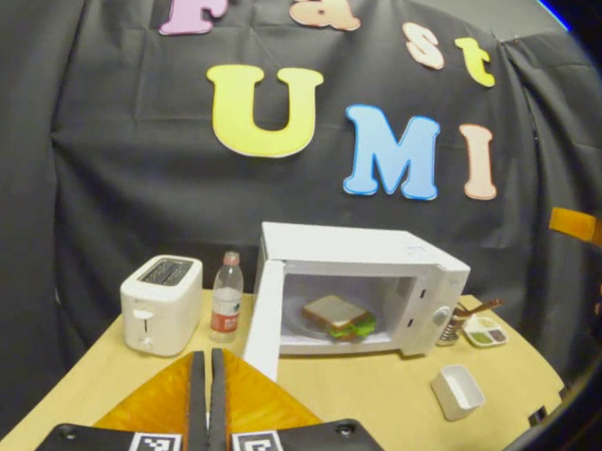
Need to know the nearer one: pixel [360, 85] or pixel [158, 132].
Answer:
pixel [158, 132]
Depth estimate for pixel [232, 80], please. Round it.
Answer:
75 cm
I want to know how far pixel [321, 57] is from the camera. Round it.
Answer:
82 cm
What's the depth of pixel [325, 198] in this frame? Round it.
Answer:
91 cm
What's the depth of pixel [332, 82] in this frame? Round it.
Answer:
84 cm
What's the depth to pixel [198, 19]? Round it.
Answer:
71 cm
